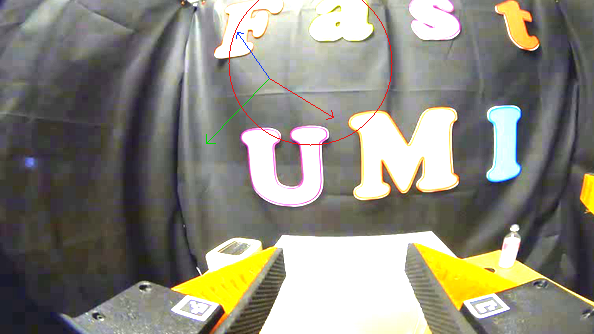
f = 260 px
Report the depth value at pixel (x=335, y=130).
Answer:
776 mm
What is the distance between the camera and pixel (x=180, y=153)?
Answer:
904 mm
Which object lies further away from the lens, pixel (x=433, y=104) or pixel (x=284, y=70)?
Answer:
pixel (x=284, y=70)
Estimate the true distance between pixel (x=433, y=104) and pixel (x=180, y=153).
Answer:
918 mm
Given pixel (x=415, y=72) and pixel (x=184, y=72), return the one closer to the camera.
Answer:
pixel (x=415, y=72)
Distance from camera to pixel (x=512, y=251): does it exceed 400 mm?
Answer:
yes
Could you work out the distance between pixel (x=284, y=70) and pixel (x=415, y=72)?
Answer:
440 mm
